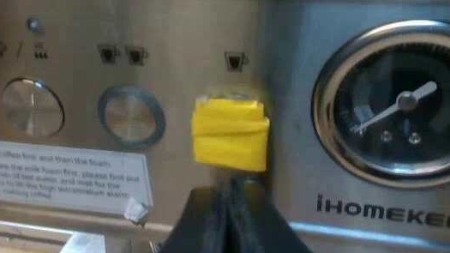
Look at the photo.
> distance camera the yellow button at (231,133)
about 13.8 centimeters
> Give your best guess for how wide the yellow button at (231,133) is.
about 2.1 centimeters
